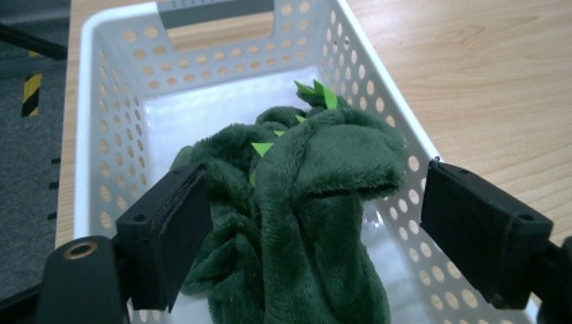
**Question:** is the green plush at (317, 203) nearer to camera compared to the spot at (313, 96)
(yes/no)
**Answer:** yes

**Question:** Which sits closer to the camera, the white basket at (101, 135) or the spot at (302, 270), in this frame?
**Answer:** It's the spot at (302, 270).

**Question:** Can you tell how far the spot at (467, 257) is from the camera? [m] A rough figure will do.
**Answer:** Somewhere near 0.08 m.

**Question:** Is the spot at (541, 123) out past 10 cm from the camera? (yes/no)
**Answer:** yes

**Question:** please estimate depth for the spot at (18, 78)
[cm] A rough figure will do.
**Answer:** Maybe 104 cm.

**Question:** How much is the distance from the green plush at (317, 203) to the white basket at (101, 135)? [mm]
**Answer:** Straight line: 125 mm.

